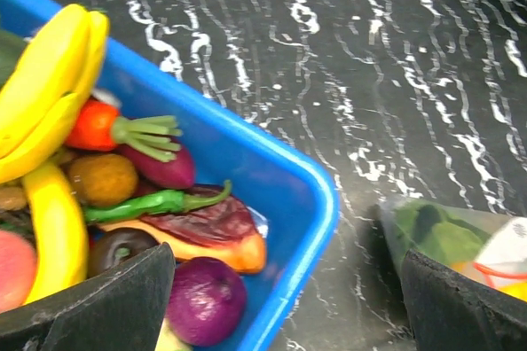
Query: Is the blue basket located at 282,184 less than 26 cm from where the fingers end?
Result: Yes.
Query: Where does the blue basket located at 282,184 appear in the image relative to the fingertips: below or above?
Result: In the image, the blue basket located at 282,184 is above the fingertips.
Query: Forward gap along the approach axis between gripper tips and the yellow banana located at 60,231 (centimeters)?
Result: 9.3 cm in the pointing direction.
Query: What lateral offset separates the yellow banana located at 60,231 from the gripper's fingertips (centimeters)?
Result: 17.7 cm left, roughly.
